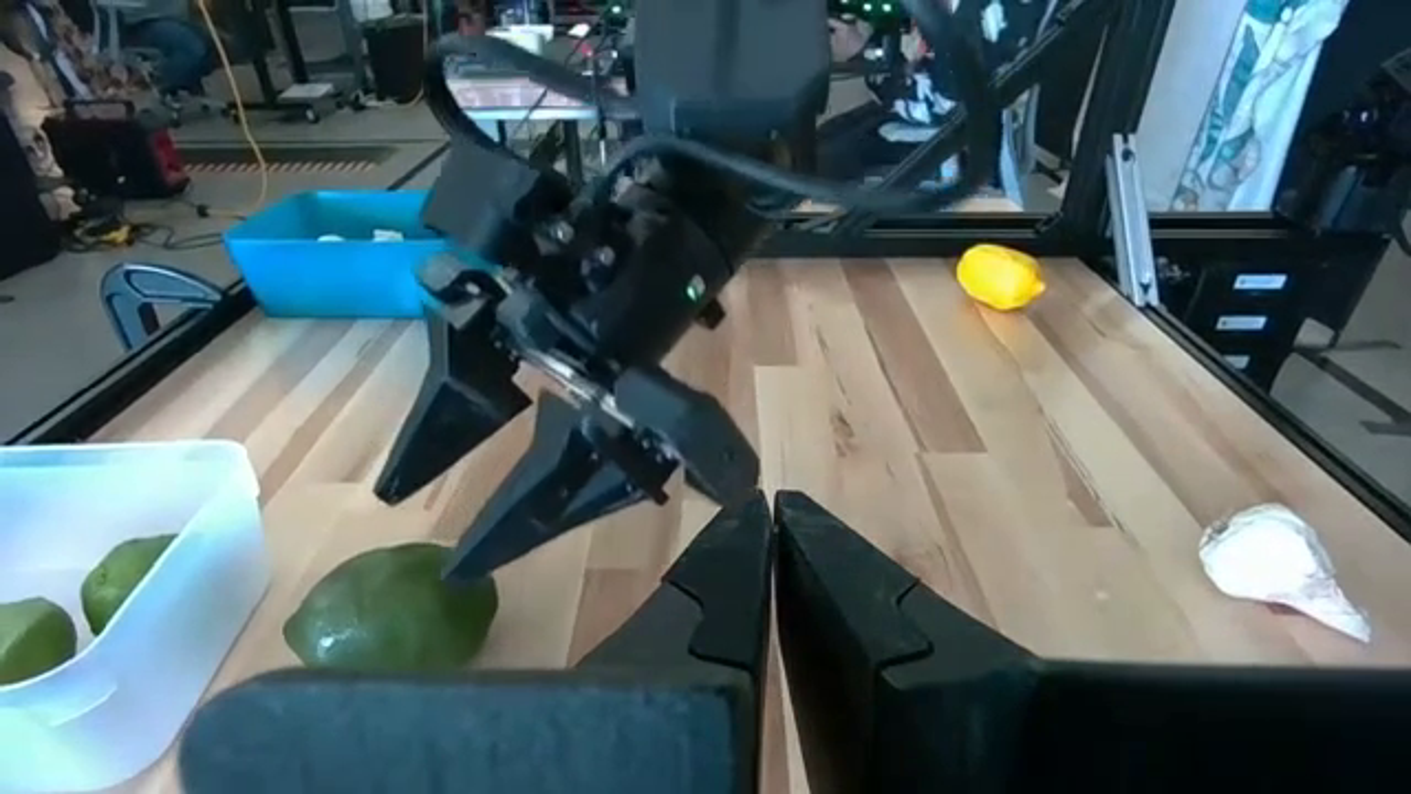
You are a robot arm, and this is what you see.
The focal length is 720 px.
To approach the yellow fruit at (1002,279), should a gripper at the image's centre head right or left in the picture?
right
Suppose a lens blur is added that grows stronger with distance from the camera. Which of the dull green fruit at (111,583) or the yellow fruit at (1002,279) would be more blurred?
the yellow fruit
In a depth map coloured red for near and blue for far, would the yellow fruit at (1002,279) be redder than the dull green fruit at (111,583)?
no
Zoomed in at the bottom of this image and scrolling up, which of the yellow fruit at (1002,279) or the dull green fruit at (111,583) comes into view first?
the dull green fruit
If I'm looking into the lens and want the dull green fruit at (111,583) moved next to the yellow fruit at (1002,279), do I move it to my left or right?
left
